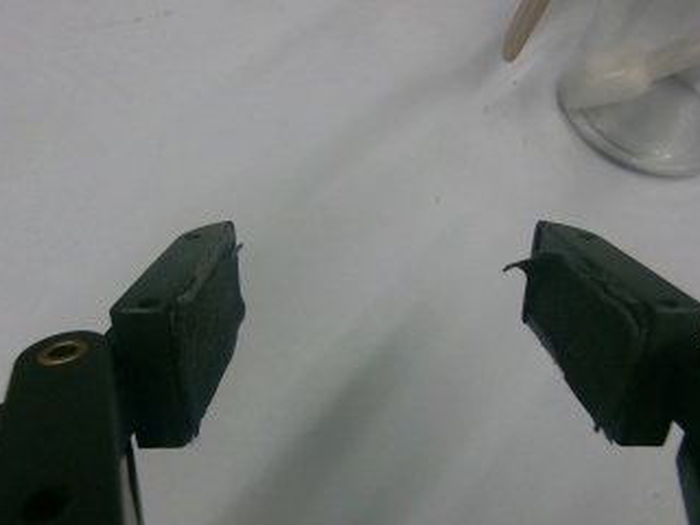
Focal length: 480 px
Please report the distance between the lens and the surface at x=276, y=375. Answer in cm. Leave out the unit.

15.2

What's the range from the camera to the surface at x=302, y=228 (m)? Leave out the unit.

0.177

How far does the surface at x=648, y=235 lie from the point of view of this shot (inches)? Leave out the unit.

7.3

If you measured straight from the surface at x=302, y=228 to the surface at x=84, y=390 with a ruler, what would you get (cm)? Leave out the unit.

12.0

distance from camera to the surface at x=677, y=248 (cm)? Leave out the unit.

18.4

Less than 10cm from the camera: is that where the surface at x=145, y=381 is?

Yes

